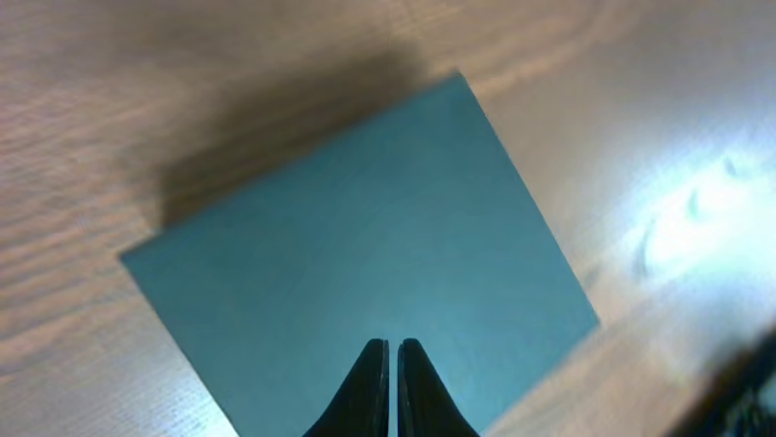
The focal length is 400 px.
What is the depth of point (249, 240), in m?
0.189
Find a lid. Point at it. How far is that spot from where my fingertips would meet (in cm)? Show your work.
Where the fingertips would meet: at (387, 358), depth: about 9.5 cm
Lid: at (353, 244), depth: about 20.5 cm
Forward = object depth - fingertip depth = 20.5 - 9.5 = 11.0 cm
Right of the fingertips: about -1.9 cm
Down from the fingertips: about -2.1 cm
Straight-line distance = sqrt(forward^2 + right^2 + down^2) = sqrt(11.0^2 + (-1.9)^2 + (-2.1)^2) = 11.4 cm
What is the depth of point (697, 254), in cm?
40.8
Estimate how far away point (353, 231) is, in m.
0.205
